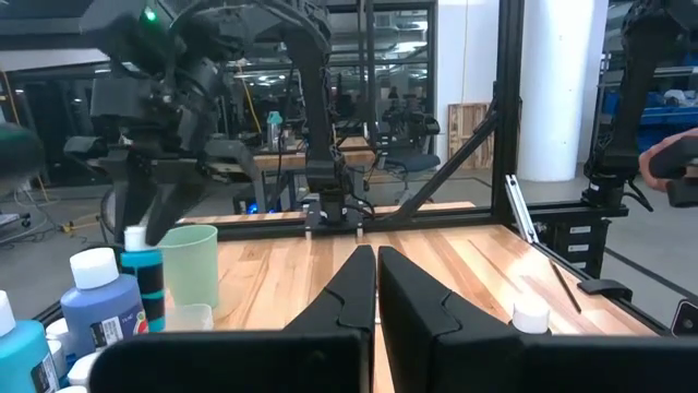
**Question:** Give me the depth of the spot at x=276, y=194.
(a) 222 mm
(b) 477 mm
(c) 2200 mm
(d) 1025 mm
**Answer:** (c)

**Question:** delta depth the spot at x=398, y=70 vs the spot at x=219, y=54?
(a) 2449 mm
(b) 3600 mm
(c) 7783 mm
(d) 5294 mm
**Answer:** (b)

**Question:** The spot at x=414, y=250 is how far from the camera?
(a) 1127 mm
(b) 653 mm
**Answer:** (b)

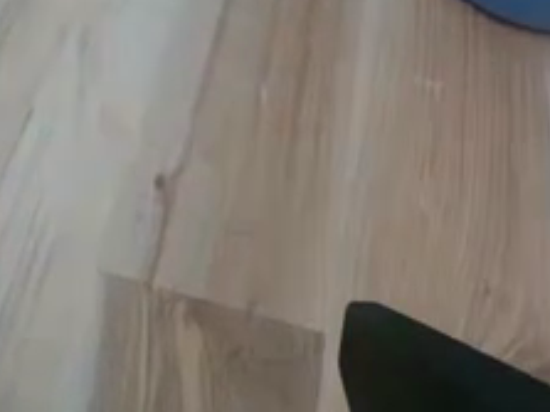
**Question:** Give me the depth of the spot at x=442, y=134.
(a) 331 mm
(b) 183 mm
**Answer:** (b)

**Question:** delta depth the spot at x=168, y=356 vs the spot at x=427, y=363?
(a) 9 mm
(b) 4 mm
(c) 20 mm
(d) 43 mm
**Answer:** (d)

**Question:** The spot at x=363, y=321 is how far from the camera?
(a) 14 mm
(b) 28 mm
(c) 55 mm
(d) 107 mm
**Answer:** (d)

